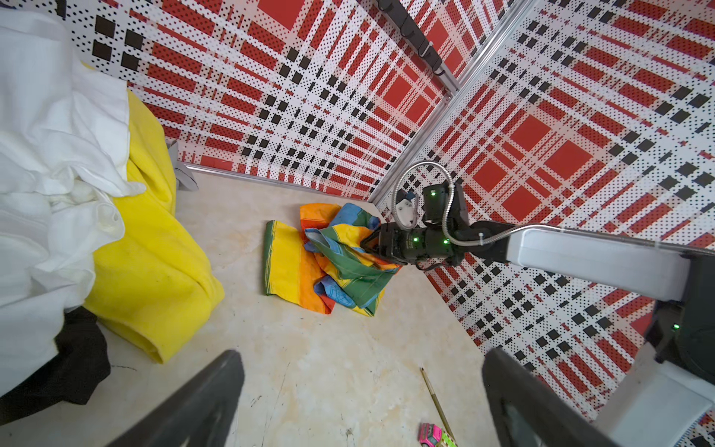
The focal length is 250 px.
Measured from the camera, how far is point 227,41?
0.44 meters

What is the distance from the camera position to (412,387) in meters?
0.46

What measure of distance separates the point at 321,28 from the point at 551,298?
78.9 cm

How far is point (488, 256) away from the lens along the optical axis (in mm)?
389

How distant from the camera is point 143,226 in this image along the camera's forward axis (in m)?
0.29

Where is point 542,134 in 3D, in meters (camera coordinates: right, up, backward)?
(0.489, 0.216, -0.672)

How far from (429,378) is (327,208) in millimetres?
416

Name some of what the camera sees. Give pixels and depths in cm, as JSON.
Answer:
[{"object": "cloth", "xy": [329, 263], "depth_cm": 49.5}]

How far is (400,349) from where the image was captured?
50.6cm

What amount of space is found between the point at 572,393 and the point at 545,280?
9.79 inches

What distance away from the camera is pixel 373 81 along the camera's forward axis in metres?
0.64

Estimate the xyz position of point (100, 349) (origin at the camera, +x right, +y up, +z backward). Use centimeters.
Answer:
(-23.3, -10.8, -22.4)

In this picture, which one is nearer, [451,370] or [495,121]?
[451,370]

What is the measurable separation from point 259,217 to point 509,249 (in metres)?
0.46

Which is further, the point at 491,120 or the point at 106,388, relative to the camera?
the point at 491,120

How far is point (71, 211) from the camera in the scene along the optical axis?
0.735 ft

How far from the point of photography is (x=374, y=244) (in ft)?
1.69

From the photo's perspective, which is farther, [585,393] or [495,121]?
[495,121]
